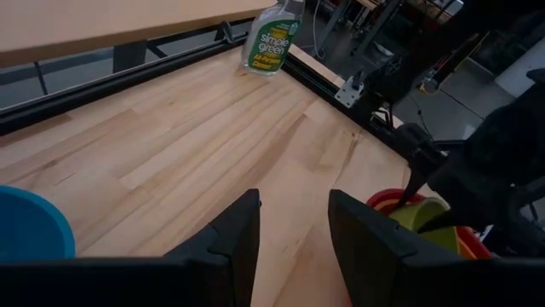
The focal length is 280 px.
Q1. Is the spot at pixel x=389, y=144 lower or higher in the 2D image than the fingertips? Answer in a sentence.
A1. In the 2D image, the spot at pixel x=389, y=144 appears higher than the fingertips.

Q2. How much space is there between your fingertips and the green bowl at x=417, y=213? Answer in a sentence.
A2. The gap between the jaw tips and the green bowl at x=417, y=213 is about 0.312 m.

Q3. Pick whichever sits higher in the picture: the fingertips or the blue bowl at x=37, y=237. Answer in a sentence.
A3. The fingertips are higher in the picture.

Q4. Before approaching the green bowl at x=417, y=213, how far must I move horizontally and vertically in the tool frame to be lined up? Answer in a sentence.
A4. To center the green bowl at x=417, y=213 on the tool axis, the gripper moves 0.177 m right and 0.137 m down.

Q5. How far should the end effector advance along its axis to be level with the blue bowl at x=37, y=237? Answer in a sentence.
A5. Along the tool axis, the blue bowl at x=37, y=237 sits beyond the tool tip by 0.114 m.

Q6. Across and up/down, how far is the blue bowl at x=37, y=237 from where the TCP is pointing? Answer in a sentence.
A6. Before approaching the blue bowl at x=37, y=237, the arm must first move 0.230 m left and 0.100 m down.

